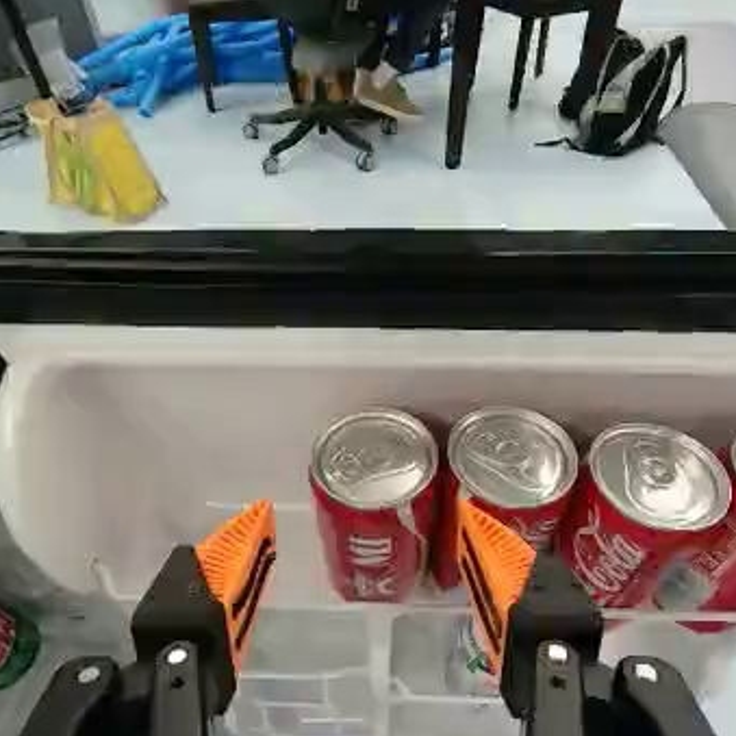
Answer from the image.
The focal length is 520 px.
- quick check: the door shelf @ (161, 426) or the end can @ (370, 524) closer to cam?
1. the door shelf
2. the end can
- 2
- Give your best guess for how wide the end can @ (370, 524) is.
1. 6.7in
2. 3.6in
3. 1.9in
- 3
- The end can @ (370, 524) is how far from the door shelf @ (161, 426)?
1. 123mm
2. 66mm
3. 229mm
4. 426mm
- 1
